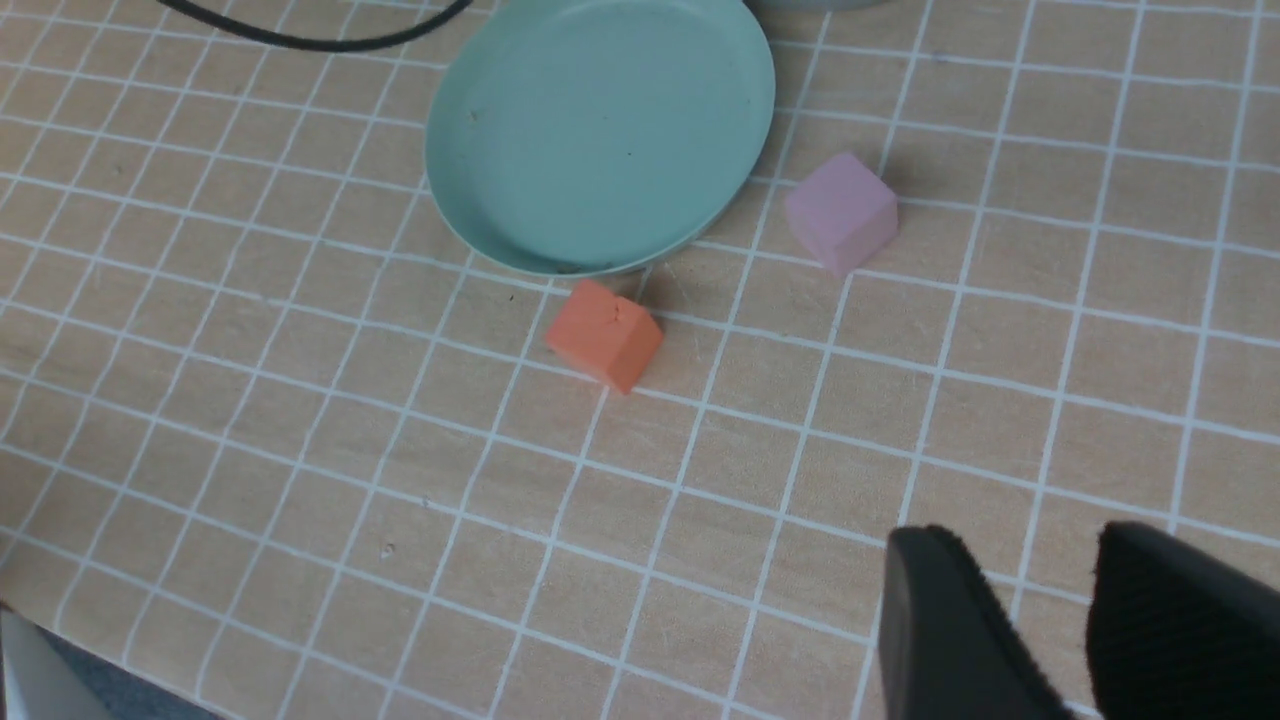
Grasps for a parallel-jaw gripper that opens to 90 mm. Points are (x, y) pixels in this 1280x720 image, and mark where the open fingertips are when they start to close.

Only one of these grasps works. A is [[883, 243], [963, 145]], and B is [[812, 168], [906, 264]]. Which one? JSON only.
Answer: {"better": "B", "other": "finger_hits_object"}

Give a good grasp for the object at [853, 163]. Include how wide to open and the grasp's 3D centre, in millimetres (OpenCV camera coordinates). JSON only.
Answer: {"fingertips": [[805, 165], [897, 282]], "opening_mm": 76, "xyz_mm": [87, -71, 416]}

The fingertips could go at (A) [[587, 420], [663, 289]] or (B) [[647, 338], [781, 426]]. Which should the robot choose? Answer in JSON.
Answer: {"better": "A", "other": "finger_hits_object"}

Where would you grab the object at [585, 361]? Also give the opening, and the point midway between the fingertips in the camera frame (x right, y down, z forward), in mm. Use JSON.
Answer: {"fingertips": [[577, 404], [645, 289]], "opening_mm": 64, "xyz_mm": [-22, -14, 426]}

